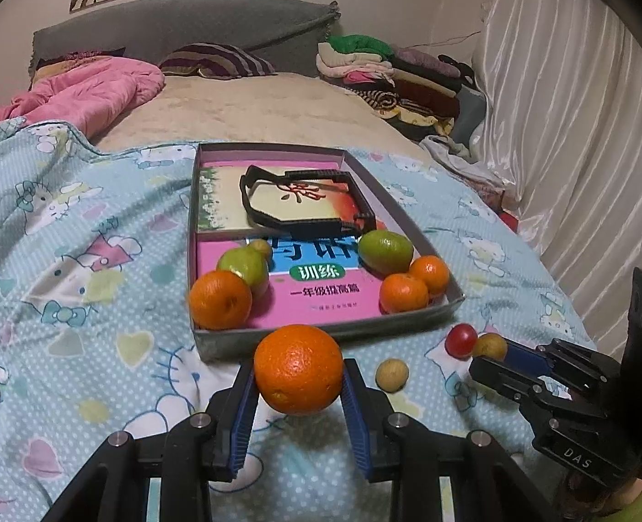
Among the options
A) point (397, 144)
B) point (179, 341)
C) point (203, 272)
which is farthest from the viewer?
point (397, 144)

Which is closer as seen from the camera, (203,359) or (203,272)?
(203,359)

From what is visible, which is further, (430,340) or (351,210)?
(351,210)

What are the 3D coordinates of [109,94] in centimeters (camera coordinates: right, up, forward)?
(-50.6, 44.2, 45.5)

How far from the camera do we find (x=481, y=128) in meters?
1.460

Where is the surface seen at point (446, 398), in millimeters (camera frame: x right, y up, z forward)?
(100, -103, 183)

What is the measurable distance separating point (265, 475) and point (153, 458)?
90mm

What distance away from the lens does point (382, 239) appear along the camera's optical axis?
0.251m

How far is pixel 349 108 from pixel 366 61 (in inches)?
31.29

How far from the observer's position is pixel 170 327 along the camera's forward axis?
169 mm

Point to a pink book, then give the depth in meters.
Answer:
(317, 294), 0.229 meters

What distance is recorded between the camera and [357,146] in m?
0.562

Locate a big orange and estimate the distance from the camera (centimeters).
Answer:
(298,368), 9.9 centimeters

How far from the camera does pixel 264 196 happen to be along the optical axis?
0.303 metres

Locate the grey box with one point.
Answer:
(335, 335)

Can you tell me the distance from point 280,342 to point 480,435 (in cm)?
8.0

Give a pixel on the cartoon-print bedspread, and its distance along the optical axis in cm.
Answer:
(74, 294), 15.9 cm

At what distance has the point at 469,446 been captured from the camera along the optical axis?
0.195 feet

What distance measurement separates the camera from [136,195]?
9.79 inches

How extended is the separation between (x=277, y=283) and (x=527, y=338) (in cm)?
28.8

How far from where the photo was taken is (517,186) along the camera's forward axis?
4.304 ft
